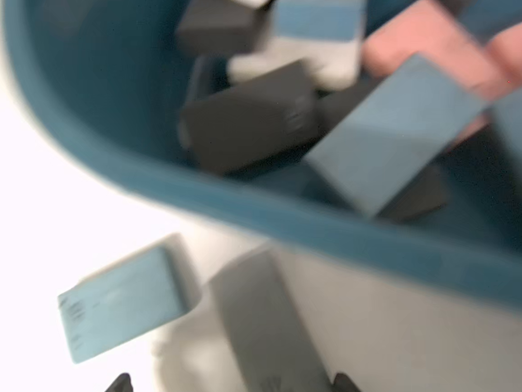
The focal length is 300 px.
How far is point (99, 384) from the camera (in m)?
0.112
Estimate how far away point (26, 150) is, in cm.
13.7
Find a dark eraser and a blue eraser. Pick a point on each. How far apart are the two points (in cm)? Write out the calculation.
Dark eraser: pixel (257, 119), depth: about 9.9 cm
Blue eraser: pixel (318, 10), depth: about 8.9 cm
Gap across the image: about 3.1 cm
Depth gap = 9.9 - 8.9 = 1.0 cm
Distance = sqrt(gap across the image^2 + depth gap^2) = sqrt(3.1^2 + 1.0^2) = 3.3 cm
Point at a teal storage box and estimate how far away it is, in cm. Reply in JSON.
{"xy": [94, 6], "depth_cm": 8.2}
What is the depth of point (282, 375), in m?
0.099
